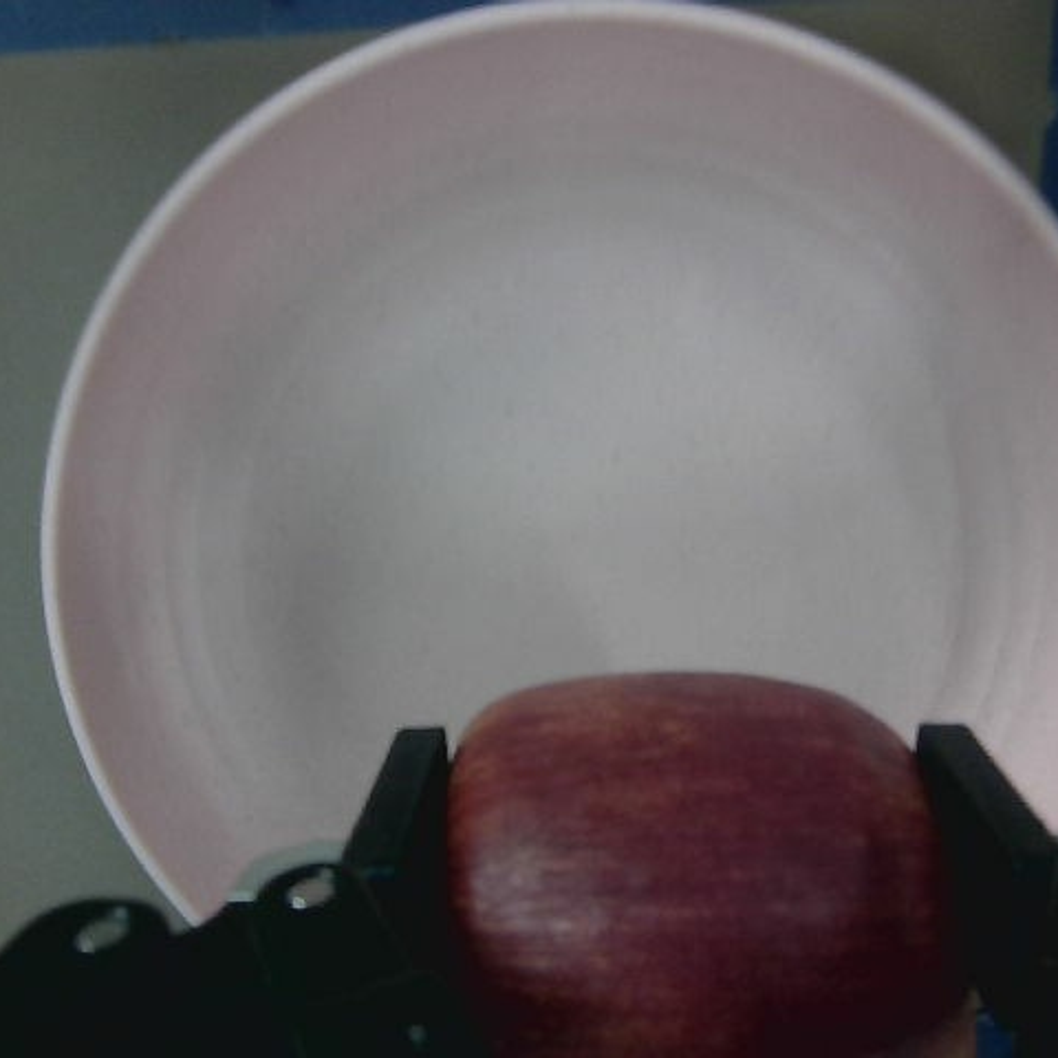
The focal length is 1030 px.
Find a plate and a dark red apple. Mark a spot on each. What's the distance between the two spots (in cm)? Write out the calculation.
Plate: pixel (576, 340), depth: about 19.0 cm
Dark red apple: pixel (699, 858), depth: about 12.1 cm
Offset in the image plane: about 7.5 cm
Depth offset = 19.0 - 12.1 = 6.9 cm
Total distance = sqrt(offset in the image plane^2 + depth offset^2) = sqrt(7.5^2 + 6.9^2) = 10.2 cm
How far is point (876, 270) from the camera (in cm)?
17.8
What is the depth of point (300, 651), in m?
0.206
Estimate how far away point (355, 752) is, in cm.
21.2
